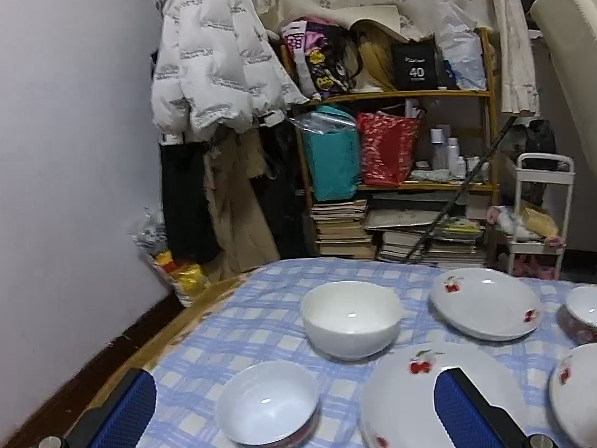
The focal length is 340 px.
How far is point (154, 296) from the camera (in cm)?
134.0
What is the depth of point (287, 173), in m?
1.300
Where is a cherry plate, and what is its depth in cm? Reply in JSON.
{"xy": [412, 412], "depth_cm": 34.7}
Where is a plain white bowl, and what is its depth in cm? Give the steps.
Pixel: (351, 318)
Edges: (300, 313), (399, 327)
Size in the image = √((399 - 300)² + (327 - 313)²) = 100 px
True size ≈ 13.2 cm
Depth = focal length × true size / size in the image = 340 × 13.2 / 100 = 44.9 cm
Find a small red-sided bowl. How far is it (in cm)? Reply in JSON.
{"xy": [268, 407], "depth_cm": 38.7}
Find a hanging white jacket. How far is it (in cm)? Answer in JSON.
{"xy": [212, 57], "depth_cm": 78.3}
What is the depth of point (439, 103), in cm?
114.0
